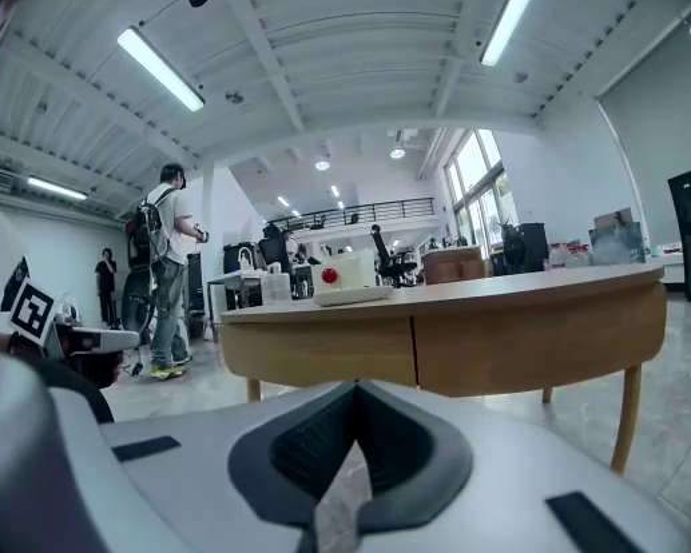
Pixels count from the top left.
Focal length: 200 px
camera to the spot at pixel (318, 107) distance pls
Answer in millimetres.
That's 2269 mm.
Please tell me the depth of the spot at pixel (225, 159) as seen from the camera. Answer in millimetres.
Maybe 2635 mm.
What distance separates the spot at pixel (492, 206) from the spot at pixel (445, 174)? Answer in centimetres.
The distance is about 209.2 cm.
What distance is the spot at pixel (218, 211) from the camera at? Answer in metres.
2.732 m, roughly.
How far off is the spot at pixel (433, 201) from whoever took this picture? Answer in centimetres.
It's roughly 589.0 cm from the lens.
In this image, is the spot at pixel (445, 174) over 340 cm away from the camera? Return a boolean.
True
